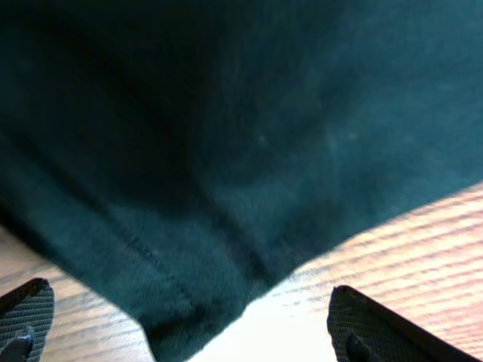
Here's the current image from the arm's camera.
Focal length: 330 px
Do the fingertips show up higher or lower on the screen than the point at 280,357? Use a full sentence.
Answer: The fingertips are higher in the shot.
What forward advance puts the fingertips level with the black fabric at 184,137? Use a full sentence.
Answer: The forward offset of the black fabric at 184,137 from the gripper's fingertips along the tool axis is 0.014 metres.
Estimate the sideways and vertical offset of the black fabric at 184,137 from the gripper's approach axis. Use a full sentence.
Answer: In the tool frame, pointing the fingers straight at the black fabric at 184,137 calls for a shift of 0.002 metres left and 0.044 metres up.
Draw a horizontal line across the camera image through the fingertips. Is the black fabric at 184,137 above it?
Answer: Yes.
